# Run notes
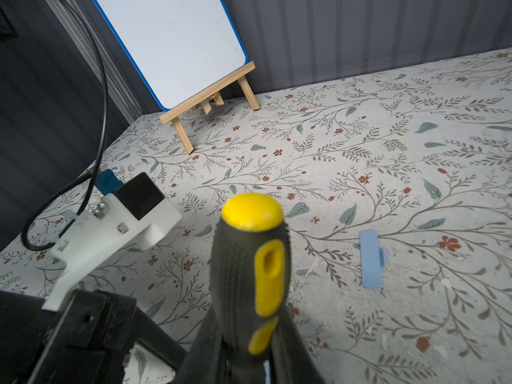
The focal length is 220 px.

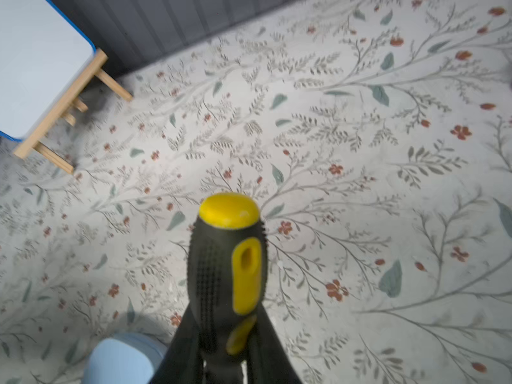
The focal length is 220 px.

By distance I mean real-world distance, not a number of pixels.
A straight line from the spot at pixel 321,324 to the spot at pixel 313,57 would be thirty-six centimetres long.
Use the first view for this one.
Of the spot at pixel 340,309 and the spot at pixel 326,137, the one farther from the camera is the spot at pixel 326,137.
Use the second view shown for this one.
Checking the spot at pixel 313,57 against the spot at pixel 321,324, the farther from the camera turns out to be the spot at pixel 313,57.
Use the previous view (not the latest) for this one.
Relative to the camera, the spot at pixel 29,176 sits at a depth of forty-eight centimetres.
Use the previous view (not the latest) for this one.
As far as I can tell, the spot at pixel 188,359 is six centimetres from the camera.
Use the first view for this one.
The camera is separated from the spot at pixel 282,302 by six centimetres.
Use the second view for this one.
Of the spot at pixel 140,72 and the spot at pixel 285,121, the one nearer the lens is the spot at pixel 285,121.
